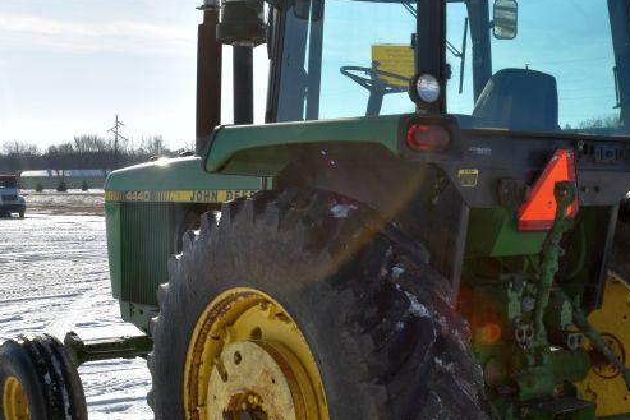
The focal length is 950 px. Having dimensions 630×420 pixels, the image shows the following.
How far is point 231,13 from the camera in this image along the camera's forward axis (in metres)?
3.48

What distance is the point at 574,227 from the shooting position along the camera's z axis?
365 centimetres

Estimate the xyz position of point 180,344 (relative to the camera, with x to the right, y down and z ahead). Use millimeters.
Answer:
(-457, 459, 3251)

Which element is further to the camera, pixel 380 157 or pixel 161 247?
pixel 161 247

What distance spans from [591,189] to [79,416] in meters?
2.59

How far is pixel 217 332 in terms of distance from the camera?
3229mm

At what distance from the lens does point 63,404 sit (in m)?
4.44

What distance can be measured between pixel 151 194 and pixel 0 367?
1189 mm

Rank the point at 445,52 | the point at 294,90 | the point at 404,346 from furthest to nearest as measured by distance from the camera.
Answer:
the point at 294,90 → the point at 445,52 → the point at 404,346

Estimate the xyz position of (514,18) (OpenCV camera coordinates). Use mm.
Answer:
(738, -708, 3507)

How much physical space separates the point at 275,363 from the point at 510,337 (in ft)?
3.17

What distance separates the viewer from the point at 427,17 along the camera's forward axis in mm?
2998

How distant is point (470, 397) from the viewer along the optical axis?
2571 mm

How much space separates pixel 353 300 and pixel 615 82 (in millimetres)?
1651

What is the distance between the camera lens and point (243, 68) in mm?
4311

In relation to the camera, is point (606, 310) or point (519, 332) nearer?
point (519, 332)

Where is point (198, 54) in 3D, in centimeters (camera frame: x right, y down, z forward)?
(-58, -78, 483)

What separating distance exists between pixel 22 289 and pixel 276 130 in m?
10.4

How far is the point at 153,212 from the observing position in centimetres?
527

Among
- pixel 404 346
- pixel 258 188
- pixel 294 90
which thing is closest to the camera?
pixel 404 346

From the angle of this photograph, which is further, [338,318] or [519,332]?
[519,332]

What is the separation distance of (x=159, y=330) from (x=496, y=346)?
3.97ft

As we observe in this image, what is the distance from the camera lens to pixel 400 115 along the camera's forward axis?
8.96 ft
